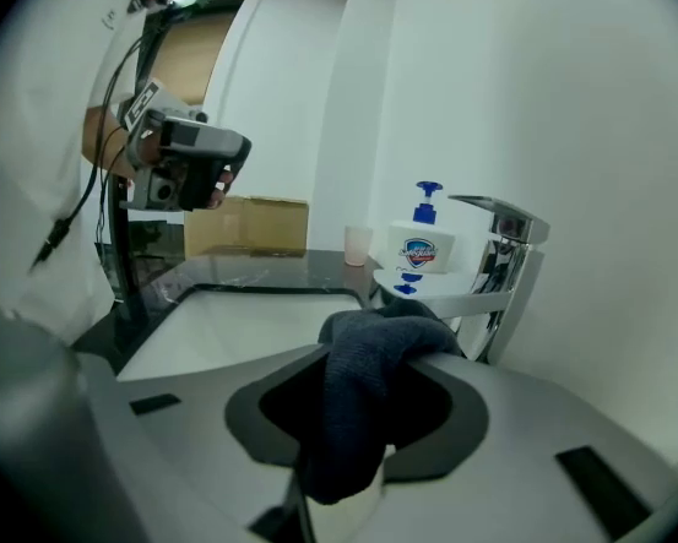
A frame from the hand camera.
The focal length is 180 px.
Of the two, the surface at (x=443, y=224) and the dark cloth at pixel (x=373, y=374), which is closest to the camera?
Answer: The dark cloth at pixel (x=373, y=374).
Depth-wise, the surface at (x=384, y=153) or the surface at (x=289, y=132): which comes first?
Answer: The surface at (x=384, y=153).
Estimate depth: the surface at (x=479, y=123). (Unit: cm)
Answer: Approximately 18.7 cm.
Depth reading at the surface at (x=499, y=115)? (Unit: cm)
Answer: Approximately 15.2 cm.
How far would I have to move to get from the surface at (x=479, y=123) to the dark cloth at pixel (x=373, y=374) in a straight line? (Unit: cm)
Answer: Approximately 35.9 cm.
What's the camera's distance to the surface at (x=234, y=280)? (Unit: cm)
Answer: Approximately 33.5 cm.
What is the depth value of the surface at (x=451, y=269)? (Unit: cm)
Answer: Approximately 28.4 cm.
